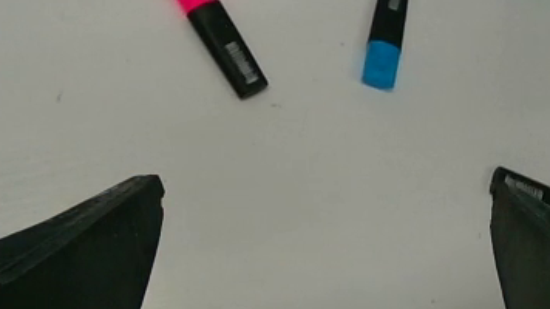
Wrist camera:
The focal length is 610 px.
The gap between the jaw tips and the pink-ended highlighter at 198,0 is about 0.32m.
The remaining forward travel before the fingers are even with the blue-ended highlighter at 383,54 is 0.25m.
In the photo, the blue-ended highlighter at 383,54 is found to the right of the gripper.
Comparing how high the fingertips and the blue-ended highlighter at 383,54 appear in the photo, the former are lower.
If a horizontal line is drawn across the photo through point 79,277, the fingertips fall above it.
